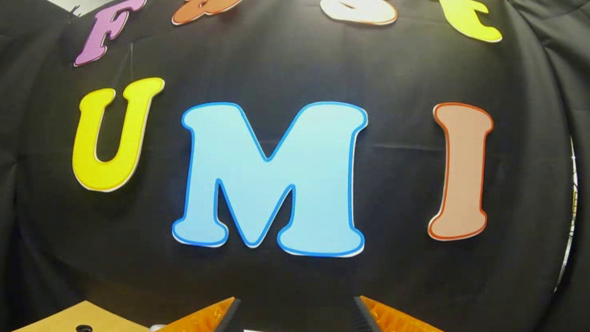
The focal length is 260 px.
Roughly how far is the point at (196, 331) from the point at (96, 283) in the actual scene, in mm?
Roughly 717 millimetres.
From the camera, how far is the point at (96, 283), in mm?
491 millimetres from the camera.
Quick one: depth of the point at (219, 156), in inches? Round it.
Close to 18 inches.
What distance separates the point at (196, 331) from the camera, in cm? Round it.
It's roughly 9 centimetres from the lens.
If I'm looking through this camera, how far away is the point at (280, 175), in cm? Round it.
43 centimetres from the camera.
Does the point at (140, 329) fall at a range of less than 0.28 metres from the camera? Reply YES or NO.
NO.
